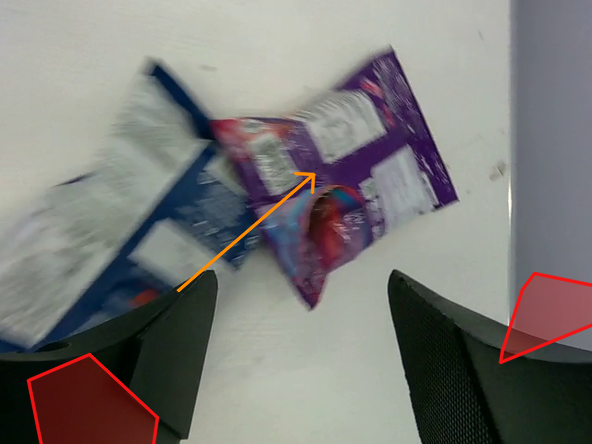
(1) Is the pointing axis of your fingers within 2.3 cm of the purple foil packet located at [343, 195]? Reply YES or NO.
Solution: NO
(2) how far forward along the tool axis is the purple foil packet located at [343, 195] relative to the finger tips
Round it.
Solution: About 9 cm
